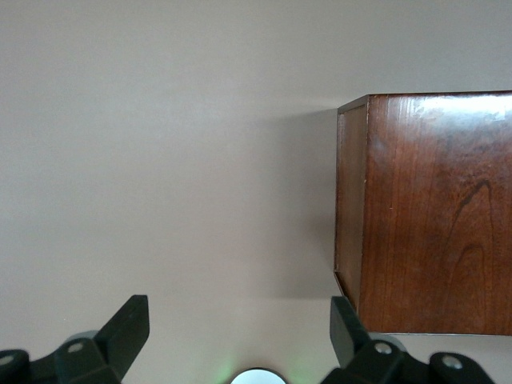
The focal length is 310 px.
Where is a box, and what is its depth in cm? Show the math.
Pixel: (432, 216)
Endpoints: (422, 94), (422, 332)
Apparent span = 332 − 94 = 238 px
Real span ≈ 33.9 cm
Depth = focal length × real span / apparent span = 310 × 33.9 / 238 = 44.2 cm
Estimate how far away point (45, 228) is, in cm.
69.6
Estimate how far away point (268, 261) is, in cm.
67.5
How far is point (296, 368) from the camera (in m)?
0.719
